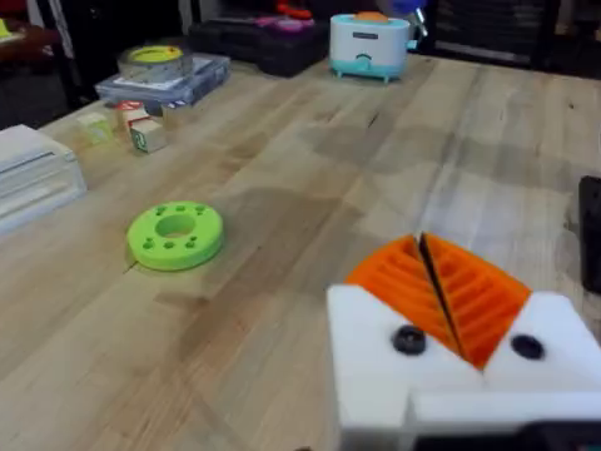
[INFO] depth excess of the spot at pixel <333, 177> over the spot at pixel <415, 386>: 0.445 meters
